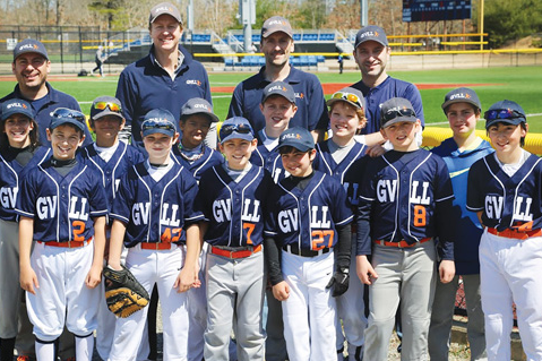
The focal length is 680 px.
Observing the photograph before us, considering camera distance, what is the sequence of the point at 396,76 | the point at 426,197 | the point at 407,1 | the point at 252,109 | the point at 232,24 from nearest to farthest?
1. the point at 426,197
2. the point at 252,109
3. the point at 396,76
4. the point at 407,1
5. the point at 232,24

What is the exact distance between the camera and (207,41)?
49301 mm

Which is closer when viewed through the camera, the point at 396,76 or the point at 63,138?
the point at 63,138

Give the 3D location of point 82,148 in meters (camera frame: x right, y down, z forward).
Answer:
(-1.18, -0.20, 4.28)

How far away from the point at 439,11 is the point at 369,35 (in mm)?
49692

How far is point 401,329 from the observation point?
14.0ft

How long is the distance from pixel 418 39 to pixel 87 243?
65610mm

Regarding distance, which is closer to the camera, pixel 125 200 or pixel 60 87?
pixel 125 200

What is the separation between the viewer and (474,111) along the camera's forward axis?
3.93m

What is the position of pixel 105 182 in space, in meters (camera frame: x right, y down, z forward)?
(-1.00, 0.01, 4.13)

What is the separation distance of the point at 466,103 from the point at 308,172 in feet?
3.22

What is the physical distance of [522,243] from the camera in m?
3.60

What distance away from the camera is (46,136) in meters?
4.38

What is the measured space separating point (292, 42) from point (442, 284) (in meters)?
1.87

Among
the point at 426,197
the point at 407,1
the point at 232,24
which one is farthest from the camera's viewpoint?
the point at 232,24

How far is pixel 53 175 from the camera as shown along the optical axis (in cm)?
386

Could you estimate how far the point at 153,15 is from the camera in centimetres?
453

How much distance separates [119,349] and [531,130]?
11.2 metres

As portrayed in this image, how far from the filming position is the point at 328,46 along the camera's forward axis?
165 ft

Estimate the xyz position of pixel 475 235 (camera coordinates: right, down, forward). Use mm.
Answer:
(1175, 318, 3923)

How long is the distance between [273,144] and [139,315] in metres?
1.31

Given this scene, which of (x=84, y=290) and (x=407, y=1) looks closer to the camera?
(x=84, y=290)

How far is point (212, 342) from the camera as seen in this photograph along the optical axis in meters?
3.87
